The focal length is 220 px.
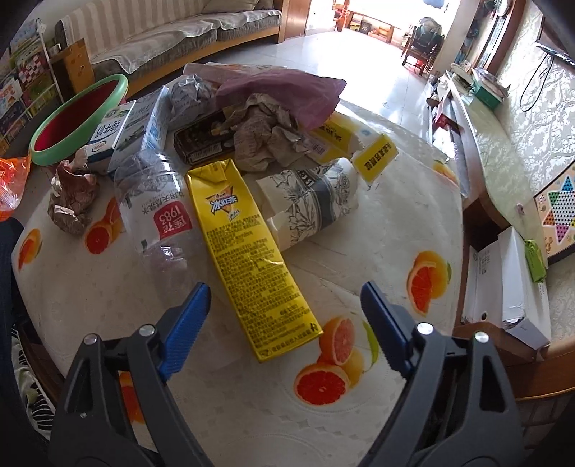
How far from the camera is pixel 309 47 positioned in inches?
66.12

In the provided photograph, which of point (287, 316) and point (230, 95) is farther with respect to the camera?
point (230, 95)

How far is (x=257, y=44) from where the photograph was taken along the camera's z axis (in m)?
1.578

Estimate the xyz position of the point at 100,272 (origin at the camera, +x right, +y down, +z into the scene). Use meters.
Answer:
(-0.171, 0.044, 0.147)

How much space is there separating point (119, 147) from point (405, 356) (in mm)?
275

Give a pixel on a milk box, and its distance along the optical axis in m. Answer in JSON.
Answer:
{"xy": [119, 133], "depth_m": 0.182}

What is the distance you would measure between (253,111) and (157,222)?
13.1 centimetres

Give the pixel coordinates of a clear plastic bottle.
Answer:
(158,219)

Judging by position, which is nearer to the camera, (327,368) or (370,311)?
(370,311)

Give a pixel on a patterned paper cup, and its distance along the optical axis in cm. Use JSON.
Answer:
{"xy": [313, 201], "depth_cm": 15.3}

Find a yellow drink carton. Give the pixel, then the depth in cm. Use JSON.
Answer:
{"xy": [243, 244], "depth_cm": 12.0}

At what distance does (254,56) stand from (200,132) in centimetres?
172.5

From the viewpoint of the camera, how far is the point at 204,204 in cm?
13.0

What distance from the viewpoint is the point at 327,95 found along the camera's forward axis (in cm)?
18.0

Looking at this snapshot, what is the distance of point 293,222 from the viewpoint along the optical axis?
0.487 ft

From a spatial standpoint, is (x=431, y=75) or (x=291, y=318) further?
(x=431, y=75)

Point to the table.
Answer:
(359, 413)

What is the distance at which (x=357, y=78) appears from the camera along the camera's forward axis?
139.6cm

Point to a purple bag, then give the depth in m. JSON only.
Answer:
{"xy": [288, 93], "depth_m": 0.183}

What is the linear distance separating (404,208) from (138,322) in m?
0.280

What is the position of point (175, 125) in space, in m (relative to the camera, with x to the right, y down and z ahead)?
(-0.140, -0.126, 0.235)

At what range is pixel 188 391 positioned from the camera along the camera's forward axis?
4.62 inches

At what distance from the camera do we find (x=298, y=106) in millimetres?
188
